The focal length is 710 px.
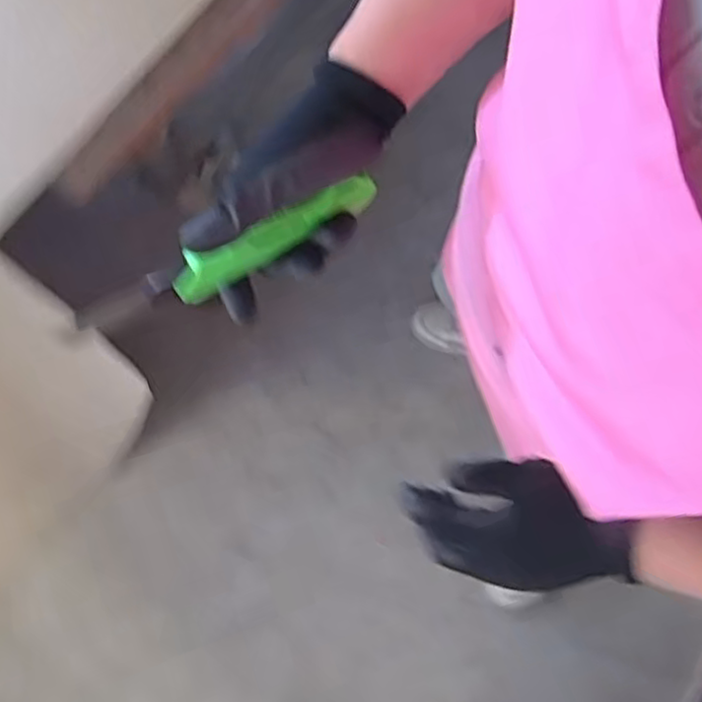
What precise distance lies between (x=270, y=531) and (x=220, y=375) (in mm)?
305

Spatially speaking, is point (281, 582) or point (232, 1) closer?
point (232, 1)

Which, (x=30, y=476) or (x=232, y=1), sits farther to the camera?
(x=30, y=476)

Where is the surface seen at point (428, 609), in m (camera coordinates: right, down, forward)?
(0.138, 0.461, 1.258)

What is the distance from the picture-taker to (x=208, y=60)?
699 mm

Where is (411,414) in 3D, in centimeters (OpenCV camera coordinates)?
(11.6, 12.1, 134.8)

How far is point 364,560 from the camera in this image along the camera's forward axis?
1.290m

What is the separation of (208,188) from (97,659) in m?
0.875

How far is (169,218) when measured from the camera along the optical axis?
4.055ft

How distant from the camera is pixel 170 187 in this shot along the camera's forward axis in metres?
1.201

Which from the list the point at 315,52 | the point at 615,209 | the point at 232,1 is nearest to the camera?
the point at 615,209

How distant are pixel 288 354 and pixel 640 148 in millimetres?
1155

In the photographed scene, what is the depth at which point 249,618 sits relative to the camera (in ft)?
4.174

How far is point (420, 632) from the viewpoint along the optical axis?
1.243 meters

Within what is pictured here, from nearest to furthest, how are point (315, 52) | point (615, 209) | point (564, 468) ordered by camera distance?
point (615, 209) < point (564, 468) < point (315, 52)

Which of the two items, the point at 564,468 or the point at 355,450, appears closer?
the point at 564,468

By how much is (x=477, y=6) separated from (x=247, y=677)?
1188 mm

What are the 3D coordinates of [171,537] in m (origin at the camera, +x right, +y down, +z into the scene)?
(-0.327, 0.339, 1.282)

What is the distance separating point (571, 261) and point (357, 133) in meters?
0.171

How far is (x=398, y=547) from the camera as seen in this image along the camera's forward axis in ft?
4.225

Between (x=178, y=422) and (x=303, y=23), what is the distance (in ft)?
2.382

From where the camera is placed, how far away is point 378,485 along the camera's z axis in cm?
131.3

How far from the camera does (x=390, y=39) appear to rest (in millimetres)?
382
